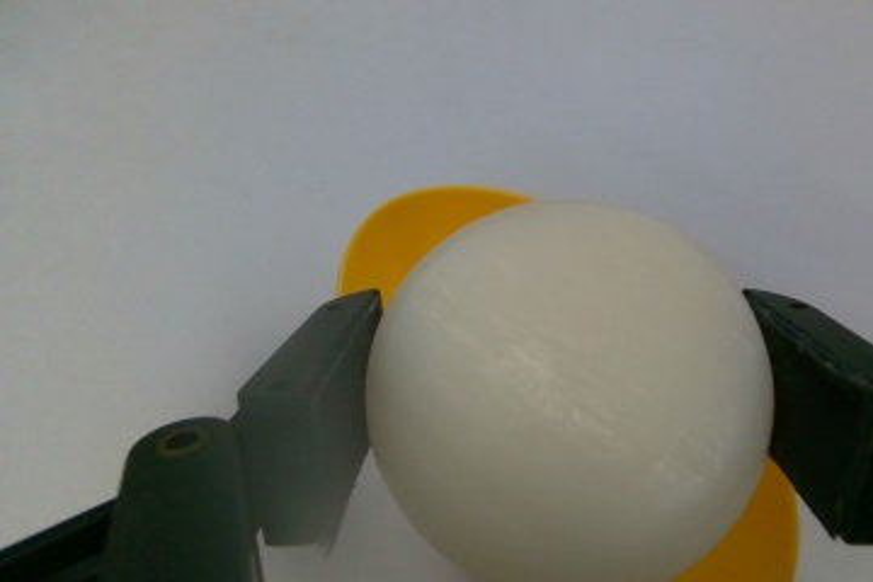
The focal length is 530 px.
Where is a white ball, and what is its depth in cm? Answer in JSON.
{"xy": [568, 372], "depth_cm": 7.2}
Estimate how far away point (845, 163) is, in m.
0.209
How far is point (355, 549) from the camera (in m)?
0.159
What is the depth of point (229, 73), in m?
0.264
